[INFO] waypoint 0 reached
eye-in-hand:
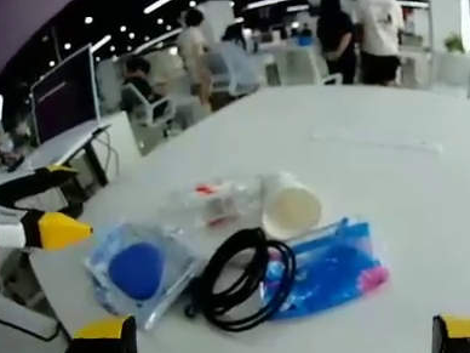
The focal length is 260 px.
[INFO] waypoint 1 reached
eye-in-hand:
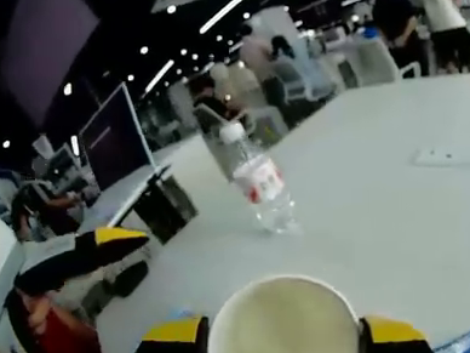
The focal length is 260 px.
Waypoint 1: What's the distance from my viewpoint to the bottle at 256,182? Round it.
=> 0.34 m
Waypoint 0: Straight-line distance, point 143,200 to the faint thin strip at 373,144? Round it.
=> 0.47 m
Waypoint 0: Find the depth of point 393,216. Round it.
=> 0.28 m
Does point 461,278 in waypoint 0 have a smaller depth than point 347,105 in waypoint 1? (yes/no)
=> Yes
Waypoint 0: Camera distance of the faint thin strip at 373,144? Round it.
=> 0.46 m
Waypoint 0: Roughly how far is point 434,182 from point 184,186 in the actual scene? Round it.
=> 0.44 m
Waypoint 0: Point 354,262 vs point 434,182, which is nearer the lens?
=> Point 354,262
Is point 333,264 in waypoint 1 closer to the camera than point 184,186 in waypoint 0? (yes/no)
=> Yes
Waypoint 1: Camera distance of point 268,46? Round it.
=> 2.95 m
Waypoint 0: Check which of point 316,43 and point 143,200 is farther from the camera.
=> Point 316,43
